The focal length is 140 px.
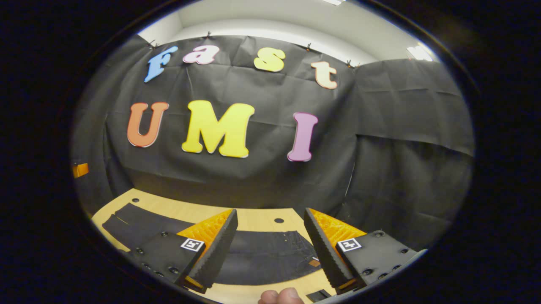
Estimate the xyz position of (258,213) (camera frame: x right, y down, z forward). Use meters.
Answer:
(-0.072, 0.377, 0.705)

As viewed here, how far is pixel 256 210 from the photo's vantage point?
740 mm

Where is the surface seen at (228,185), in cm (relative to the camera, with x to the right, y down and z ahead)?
(-23.2, 18.7, 69.1)

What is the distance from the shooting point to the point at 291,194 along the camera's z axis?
826 millimetres

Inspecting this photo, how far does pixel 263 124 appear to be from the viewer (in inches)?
27.96

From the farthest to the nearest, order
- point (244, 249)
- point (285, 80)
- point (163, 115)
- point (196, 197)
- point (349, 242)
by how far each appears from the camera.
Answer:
1. point (285, 80)
2. point (196, 197)
3. point (163, 115)
4. point (244, 249)
5. point (349, 242)

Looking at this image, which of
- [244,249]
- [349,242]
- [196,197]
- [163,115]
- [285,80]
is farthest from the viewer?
[285,80]

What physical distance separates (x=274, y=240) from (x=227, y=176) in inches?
16.64

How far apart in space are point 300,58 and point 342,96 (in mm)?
484

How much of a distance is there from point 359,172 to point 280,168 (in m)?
0.593

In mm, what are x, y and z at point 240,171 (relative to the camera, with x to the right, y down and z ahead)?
(-160, 95, 688)

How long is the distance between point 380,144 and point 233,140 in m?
0.973

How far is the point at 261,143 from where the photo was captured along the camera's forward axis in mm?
712

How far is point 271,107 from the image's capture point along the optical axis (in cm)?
72.4

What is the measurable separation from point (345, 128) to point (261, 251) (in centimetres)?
99.8

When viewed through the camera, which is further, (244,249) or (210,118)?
(210,118)

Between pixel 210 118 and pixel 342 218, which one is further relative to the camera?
pixel 342 218

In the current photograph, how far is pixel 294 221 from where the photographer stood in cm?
66.1

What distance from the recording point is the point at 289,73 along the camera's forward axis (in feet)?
2.516

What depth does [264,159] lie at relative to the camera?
0.717 metres

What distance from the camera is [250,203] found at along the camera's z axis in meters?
0.760

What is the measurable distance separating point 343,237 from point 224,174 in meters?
0.662

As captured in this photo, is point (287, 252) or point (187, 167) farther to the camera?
point (187, 167)
